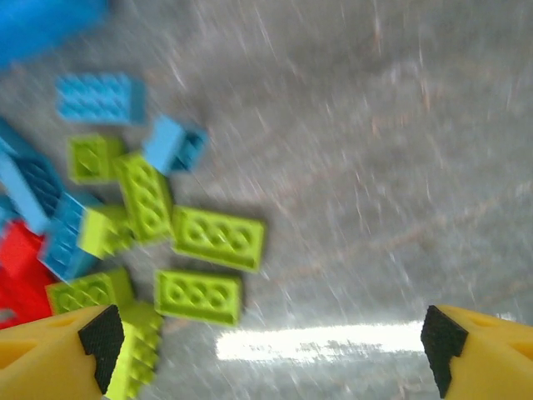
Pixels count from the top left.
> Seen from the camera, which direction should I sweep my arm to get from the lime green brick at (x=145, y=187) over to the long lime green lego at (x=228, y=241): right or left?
right
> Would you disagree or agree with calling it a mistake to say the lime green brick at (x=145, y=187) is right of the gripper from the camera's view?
agree
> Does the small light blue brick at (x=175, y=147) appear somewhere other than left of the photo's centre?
no
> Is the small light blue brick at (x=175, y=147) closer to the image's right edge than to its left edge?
no
